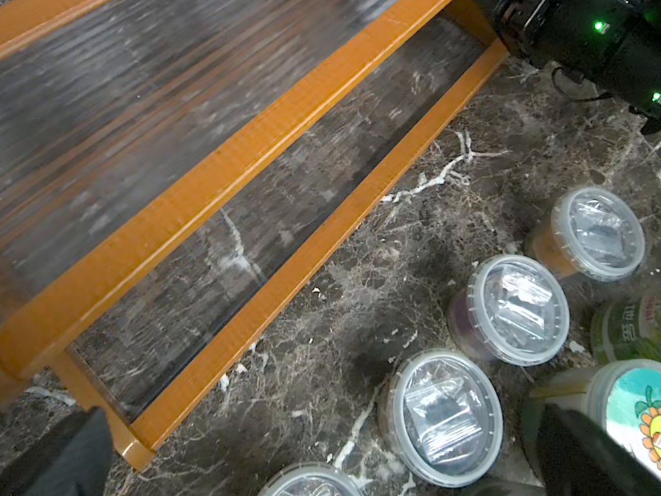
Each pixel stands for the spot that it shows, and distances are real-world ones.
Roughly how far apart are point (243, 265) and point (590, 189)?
0.922 ft

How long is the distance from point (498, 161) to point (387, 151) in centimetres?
11.2

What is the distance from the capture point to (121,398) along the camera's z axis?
31.0 centimetres

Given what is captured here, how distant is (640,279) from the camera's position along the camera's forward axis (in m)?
0.419

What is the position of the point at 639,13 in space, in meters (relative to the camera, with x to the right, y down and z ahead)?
(0.219, -0.156, 0.299)

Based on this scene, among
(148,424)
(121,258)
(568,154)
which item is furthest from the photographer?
(568,154)

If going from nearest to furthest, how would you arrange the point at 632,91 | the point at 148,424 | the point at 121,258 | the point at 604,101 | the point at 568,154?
the point at 121,258, the point at 148,424, the point at 632,91, the point at 568,154, the point at 604,101

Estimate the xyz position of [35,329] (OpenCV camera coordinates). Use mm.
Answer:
(-108, 27, 167)

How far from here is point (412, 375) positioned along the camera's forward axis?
0.287 m

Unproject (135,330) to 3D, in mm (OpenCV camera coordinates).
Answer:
(-137, 52, 323)

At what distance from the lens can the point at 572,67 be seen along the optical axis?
34.2 cm

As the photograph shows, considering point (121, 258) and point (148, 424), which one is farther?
point (148, 424)

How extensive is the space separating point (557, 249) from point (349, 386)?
18.8 cm

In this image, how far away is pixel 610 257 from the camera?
347 mm

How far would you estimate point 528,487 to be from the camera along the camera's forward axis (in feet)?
0.954

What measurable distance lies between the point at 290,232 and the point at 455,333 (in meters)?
0.148

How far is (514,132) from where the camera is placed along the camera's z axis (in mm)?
444

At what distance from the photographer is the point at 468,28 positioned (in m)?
0.467

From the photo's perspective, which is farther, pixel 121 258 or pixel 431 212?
pixel 431 212

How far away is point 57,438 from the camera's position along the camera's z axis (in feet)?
0.288

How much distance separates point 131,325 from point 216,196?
0.568 feet

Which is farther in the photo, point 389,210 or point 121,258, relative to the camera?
point 389,210

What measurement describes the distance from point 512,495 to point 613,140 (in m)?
0.358
